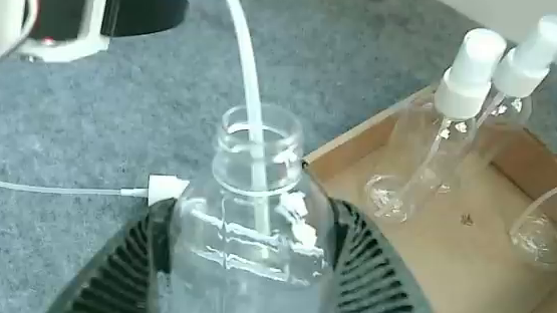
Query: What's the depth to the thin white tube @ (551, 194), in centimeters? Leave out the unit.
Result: 28.8
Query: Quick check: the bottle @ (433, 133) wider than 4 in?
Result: No.
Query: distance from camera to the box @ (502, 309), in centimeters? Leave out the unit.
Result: 27.5
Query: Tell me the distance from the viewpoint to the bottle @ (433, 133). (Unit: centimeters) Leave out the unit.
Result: 24.1
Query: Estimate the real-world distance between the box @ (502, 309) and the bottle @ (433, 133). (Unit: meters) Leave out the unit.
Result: 0.125
